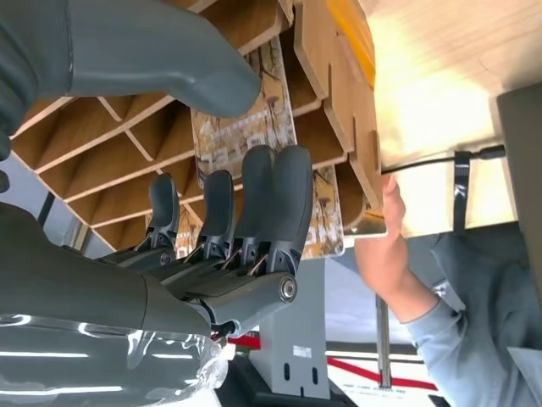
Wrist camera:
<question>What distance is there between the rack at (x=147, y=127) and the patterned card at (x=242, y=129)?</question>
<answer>About 0.065m.</answer>
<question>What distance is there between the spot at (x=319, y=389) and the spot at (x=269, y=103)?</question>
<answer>About 1.065m.</answer>
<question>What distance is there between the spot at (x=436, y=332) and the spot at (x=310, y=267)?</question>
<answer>About 0.690m.</answer>
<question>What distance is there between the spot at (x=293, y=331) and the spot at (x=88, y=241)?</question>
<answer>About 0.629m.</answer>
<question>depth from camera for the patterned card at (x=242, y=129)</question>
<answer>About 0.150m.</answer>
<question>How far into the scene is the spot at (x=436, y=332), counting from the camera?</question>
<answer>About 0.525m.</answer>
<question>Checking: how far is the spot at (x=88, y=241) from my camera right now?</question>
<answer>About 0.809m.</answer>
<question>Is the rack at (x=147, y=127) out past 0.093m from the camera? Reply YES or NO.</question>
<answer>YES.</answer>
